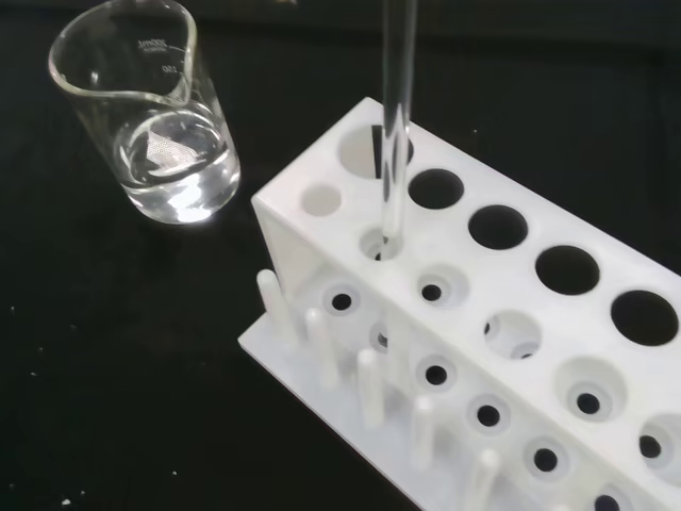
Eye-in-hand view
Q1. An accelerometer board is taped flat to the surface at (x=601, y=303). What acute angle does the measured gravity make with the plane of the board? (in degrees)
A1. 89

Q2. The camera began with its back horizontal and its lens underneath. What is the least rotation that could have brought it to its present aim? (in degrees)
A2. 32

